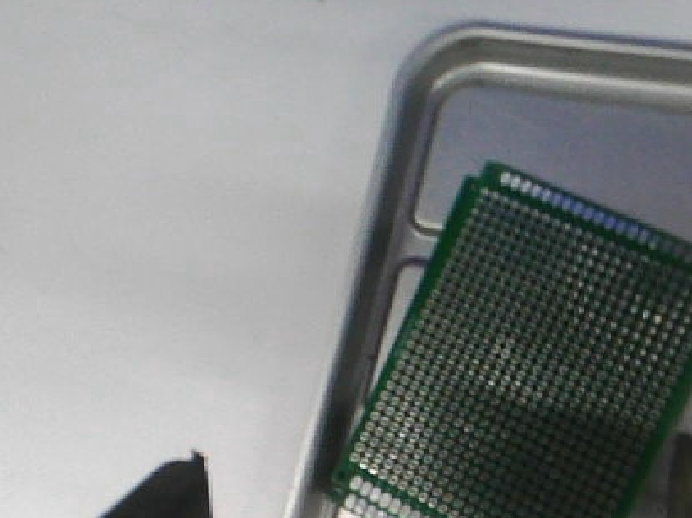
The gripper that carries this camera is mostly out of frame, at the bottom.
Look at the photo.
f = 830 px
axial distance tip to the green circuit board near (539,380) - 6.5 cm
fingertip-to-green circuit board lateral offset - 2.2 cm right
